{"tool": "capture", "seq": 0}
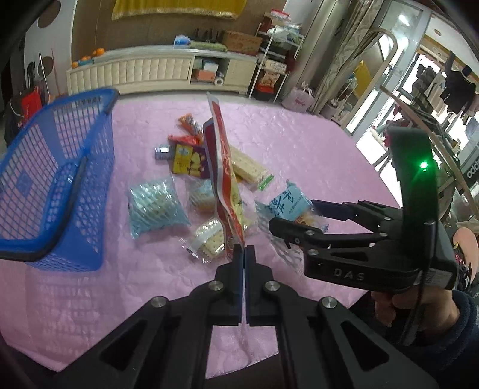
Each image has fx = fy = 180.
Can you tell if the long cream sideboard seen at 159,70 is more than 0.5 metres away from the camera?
Yes.
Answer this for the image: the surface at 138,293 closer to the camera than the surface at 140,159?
Yes.
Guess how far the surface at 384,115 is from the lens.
Approximately 1.31 metres.
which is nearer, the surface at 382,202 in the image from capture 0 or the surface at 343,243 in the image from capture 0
The surface at 343,243 in the image from capture 0.
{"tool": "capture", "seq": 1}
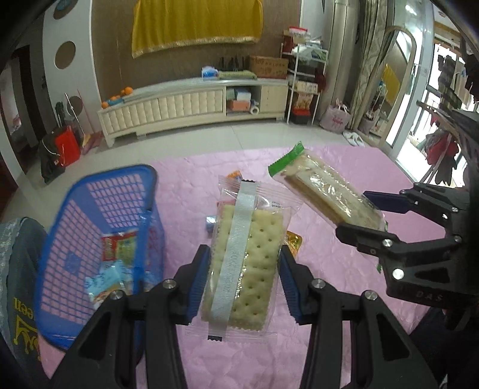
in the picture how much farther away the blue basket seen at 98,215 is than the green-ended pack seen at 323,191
Approximately 0.12 metres.
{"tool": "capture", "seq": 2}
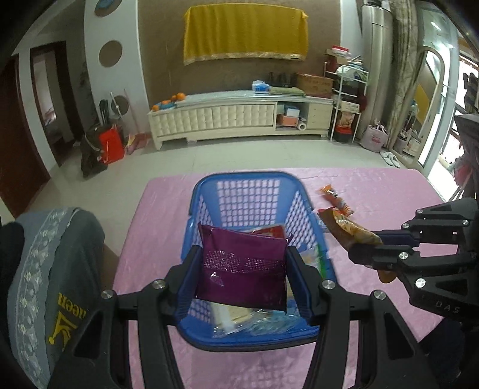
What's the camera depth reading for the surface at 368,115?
Approximately 1.40 metres.
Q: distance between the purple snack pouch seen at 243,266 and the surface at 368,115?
Approximately 2.03 metres.
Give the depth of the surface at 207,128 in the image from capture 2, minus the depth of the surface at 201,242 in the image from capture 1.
1.19 metres.
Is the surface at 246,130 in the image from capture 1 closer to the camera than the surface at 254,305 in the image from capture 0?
No.
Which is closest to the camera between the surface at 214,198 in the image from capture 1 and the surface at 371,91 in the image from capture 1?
The surface at 214,198 in the image from capture 1.
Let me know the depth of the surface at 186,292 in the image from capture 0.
Approximately 0.20 metres.
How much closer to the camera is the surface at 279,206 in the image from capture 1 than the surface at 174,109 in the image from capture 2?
1.19 metres.
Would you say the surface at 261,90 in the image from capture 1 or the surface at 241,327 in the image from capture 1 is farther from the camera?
The surface at 261,90 in the image from capture 1.
